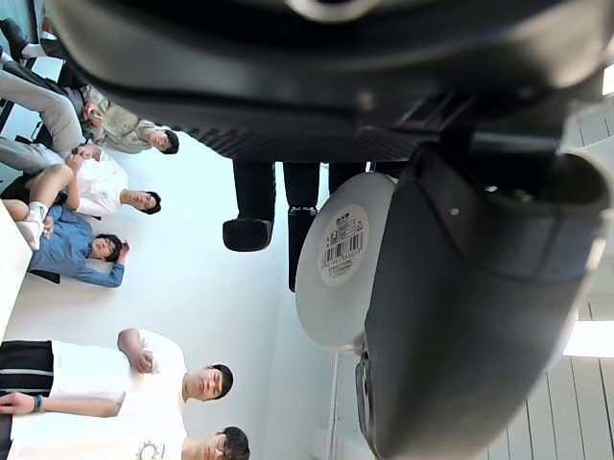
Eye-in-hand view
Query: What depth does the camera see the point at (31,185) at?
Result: About 63.7 inches
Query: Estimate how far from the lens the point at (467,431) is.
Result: About 2.3 inches
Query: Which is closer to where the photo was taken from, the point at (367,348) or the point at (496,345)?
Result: The point at (496,345)
